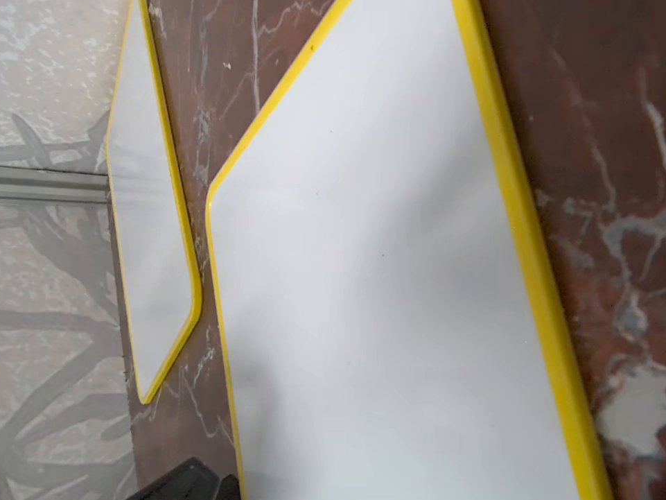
Q1. How far from the camera would you say the surface at (29, 299) is? Measure in cm. No need to be exact. Answer in JSON.
A1. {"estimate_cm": 61}

Q2. Give the 3D distance separating the surface at (424, 209) and the surface at (29, 299). Measure in cm. No need to be exact. Answer in JSON.
A2. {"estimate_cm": 61}

Q3. Camera-to-surface at (424, 209) range? Measure in cm. No need to be exact. Answer in JSON.
A3. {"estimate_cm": 14}

Q4. Find the depth of the surface at (547, 418). Measure in cm. No need to be exact. Answer in JSON.
A4. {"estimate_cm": 10}

Q5. Tell me the distance from the camera to the surface at (102, 425). Measure in cm. No need to be exact. Answer in JSON.
A5. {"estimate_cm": 59}

Q6. What distance is the surface at (413, 213) from the camera at? Measure in cm. No need to be exact. Answer in JSON.
A6. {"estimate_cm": 14}

